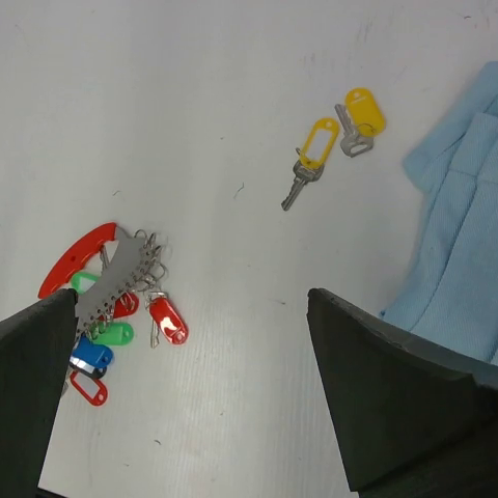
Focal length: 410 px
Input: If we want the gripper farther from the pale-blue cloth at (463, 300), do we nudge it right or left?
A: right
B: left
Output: B
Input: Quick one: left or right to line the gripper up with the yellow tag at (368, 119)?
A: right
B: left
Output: A
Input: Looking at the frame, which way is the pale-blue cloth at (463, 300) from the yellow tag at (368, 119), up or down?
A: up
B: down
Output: B
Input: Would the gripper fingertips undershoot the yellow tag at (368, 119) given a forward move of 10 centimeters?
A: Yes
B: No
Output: A
